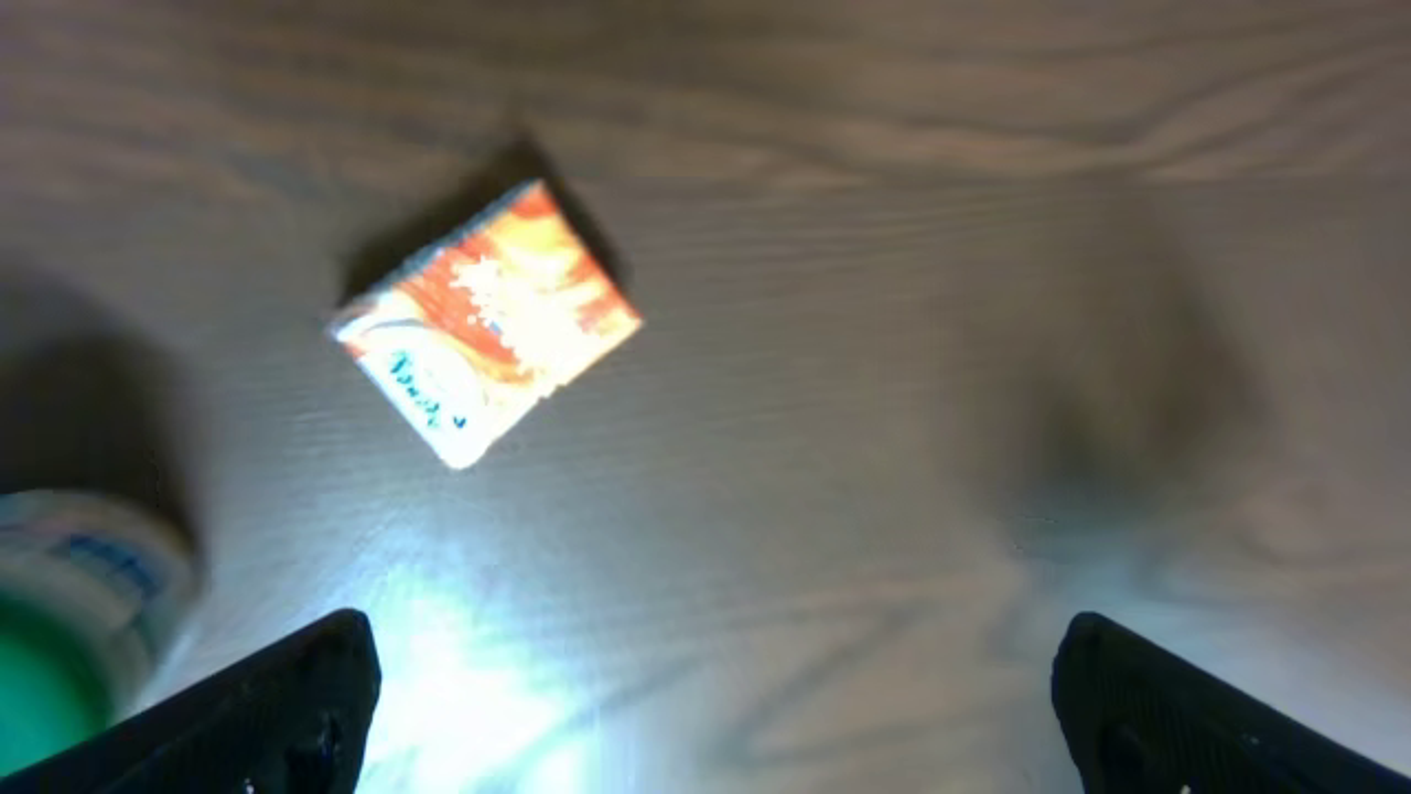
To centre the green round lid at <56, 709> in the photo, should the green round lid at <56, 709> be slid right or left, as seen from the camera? right
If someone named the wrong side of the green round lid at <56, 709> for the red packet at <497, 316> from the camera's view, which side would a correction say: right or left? right
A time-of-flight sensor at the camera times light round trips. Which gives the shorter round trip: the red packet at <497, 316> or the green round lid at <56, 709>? the green round lid
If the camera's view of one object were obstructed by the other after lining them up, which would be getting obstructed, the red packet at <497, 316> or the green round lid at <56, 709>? the red packet
